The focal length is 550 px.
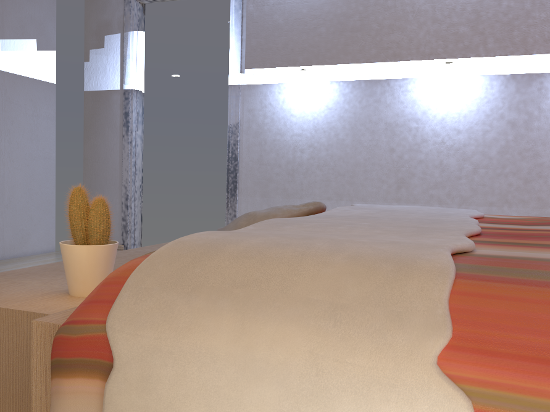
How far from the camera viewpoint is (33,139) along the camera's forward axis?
13.2ft

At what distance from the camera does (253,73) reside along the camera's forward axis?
3958 millimetres

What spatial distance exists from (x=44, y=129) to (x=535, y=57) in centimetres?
340

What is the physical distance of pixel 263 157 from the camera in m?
4.02

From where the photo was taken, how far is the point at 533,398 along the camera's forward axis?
613 mm

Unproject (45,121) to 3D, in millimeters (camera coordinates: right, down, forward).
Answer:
(-1741, -645, 4142)

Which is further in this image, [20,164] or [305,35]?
[20,164]

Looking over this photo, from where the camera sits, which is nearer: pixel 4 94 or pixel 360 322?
pixel 360 322

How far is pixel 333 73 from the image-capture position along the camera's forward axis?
382 cm

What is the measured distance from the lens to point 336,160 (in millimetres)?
3836

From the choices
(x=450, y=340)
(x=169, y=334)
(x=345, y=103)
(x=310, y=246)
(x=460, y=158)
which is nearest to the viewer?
(x=450, y=340)

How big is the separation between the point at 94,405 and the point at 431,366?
493mm

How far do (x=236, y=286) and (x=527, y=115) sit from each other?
3.16 m

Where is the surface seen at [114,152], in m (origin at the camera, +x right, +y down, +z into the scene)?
(-1.31, -0.44, 4.47)

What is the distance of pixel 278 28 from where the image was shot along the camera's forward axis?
3717 millimetres

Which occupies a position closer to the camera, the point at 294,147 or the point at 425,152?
the point at 425,152

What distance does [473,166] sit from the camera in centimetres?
353

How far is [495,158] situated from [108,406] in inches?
127

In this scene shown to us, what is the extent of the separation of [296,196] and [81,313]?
3.15 m

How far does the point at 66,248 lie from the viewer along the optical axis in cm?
132

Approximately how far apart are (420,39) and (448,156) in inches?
30.1

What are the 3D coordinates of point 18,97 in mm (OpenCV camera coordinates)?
(-1828, -773, 3886)

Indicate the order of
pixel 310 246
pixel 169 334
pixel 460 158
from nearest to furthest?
pixel 169 334 → pixel 310 246 → pixel 460 158
